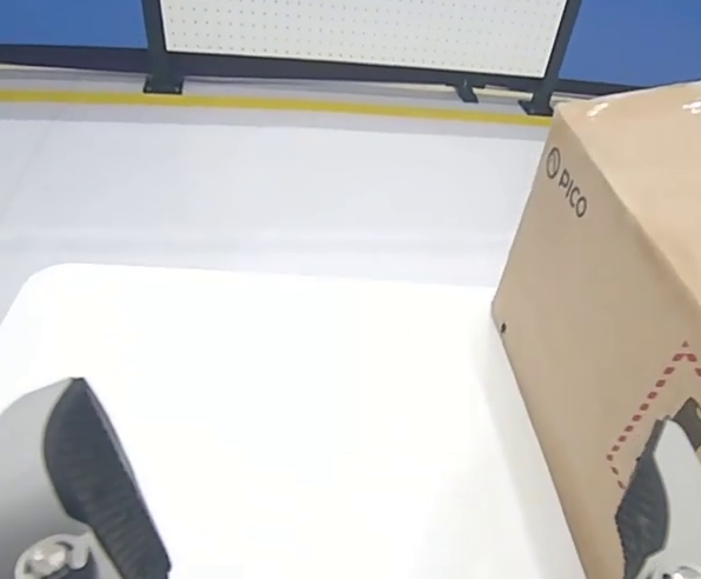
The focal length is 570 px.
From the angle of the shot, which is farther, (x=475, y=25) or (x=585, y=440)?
(x=475, y=25)

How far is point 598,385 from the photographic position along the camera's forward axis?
291 millimetres

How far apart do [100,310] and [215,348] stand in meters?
0.096

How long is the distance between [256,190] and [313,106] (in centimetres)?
62.3

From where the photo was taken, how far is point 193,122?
2.041 meters

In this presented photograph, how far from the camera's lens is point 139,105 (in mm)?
2099

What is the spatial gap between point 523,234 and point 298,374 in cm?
18.2

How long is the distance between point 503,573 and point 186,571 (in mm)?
173

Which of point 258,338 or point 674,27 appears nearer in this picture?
point 258,338

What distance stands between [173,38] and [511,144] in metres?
1.254

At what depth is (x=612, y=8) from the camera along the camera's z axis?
2.207 m

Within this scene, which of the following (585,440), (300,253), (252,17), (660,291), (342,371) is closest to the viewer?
(660,291)

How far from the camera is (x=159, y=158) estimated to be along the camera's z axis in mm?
1850

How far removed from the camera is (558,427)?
0.331 m

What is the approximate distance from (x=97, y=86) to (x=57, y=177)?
60.4 cm

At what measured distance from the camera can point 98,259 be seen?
144.2cm

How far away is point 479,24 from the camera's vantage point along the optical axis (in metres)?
2.213

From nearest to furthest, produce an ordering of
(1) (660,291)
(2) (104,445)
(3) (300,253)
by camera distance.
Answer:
1. (2) (104,445)
2. (1) (660,291)
3. (3) (300,253)

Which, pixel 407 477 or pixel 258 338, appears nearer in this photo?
pixel 407 477

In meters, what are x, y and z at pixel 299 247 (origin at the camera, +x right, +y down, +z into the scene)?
(-0.133, -0.107, 1.551)

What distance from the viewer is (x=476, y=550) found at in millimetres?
296

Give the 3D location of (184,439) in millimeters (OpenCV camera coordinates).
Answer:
(-103, 92, 341)

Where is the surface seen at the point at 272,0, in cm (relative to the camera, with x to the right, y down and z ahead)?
(-26.7, -97.5, 210.8)
